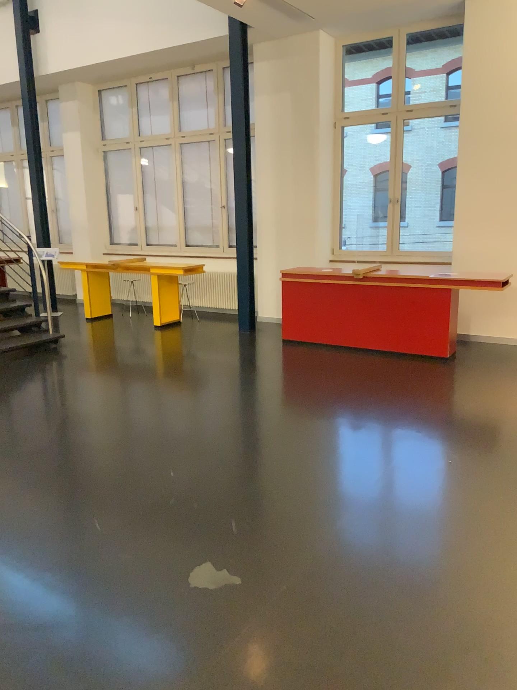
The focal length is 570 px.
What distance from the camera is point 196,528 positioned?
292cm

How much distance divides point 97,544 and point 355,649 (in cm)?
134

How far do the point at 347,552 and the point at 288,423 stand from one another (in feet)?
5.71

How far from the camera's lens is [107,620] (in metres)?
2.25

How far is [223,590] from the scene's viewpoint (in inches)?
95.7

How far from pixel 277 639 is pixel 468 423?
2586mm

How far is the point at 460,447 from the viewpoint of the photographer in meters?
3.80

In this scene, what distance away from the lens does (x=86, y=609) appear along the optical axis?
2.32m

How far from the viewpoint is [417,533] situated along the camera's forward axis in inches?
111

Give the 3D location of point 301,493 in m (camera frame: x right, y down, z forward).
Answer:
(0.25, 0.89, 3.27)

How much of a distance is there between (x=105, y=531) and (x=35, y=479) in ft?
2.73

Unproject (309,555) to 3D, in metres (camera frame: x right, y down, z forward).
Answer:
(0.24, 1.01, 2.67)

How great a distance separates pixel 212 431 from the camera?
423 centimetres

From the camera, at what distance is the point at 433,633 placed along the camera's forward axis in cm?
216

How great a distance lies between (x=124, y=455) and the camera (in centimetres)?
381

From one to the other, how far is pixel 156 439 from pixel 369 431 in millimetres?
1532

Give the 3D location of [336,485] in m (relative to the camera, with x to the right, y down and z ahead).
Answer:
(0.46, 0.86, 3.35)
